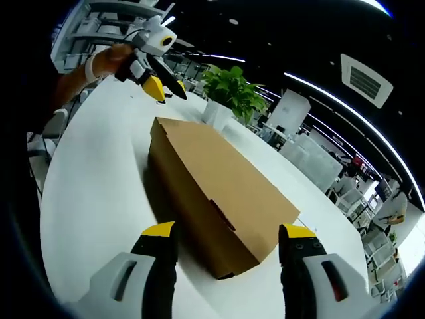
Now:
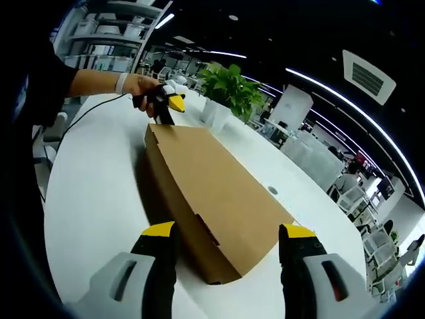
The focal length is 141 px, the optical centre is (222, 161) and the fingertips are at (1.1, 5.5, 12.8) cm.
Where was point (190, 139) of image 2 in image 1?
[198, 133]
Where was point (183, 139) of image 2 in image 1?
[191, 132]
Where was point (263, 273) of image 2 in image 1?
[271, 267]
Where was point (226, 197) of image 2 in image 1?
[237, 188]
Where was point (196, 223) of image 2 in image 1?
[209, 209]
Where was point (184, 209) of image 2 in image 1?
[197, 196]
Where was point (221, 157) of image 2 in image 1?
[228, 151]
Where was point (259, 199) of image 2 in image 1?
[267, 193]
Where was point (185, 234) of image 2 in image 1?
[195, 224]
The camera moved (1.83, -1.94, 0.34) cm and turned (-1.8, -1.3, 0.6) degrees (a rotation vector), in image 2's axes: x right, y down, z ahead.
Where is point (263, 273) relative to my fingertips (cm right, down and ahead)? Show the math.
Match in image 1: (271, 267)
Lens distortion: too large to triangulate
Estimated depth ≈ 19.2 cm
Right of the camera ≈ 7.6 cm
Down from the camera ≈ 20.8 cm
From the fingertips = (right, down, depth) - fingertips = (7.6, 20.8, 19.2) - (1.1, 5.5, 12.8) = (6.5, 15.3, 6.4) cm
Between the fingers? no
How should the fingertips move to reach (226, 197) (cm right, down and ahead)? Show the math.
Match in image 1: (237, 188)
Lens distortion: small
Corrected for the turn = (237, 188) rotated by (1.8, 1.3, -0.6) degrees = (240, 183)
Disparity in x = 240 - 226 = 14 px
Pixels from centre = 240 - 222 = 18 px
Depth = (focal length · move right - pixels from centre · move ahead) / disparity = (141 · 1.83 - 18 · 0.34) / 14 = (258.03 - 6.12) / 14 = 251.91 / 14 = 18.0 cm
Right of the camera = (x - centre x) · depth / focal length = (226 - 222) · 18.0 / 141 = 0.5 cm
Down from the camera = (y - centre y) · depth / focal length = (197 - 161) · 18.0 / 141 = 4.6 cm
From the fingertips = (right, down, depth) - fingertips = (0.5, 4.6, 18.0) - (1.1, 5.5, 12.8) = (-0.6, -0.9, 5.2) cm
Between the fingers? no
